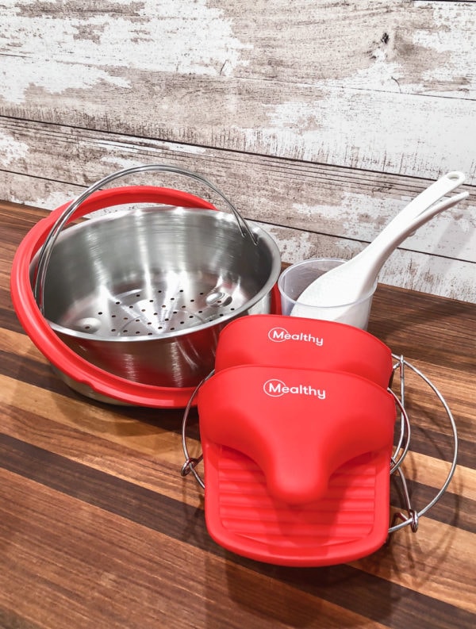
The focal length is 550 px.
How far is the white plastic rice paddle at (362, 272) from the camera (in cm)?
58.5
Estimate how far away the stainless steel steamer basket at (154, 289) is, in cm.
68.7
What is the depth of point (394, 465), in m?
0.488
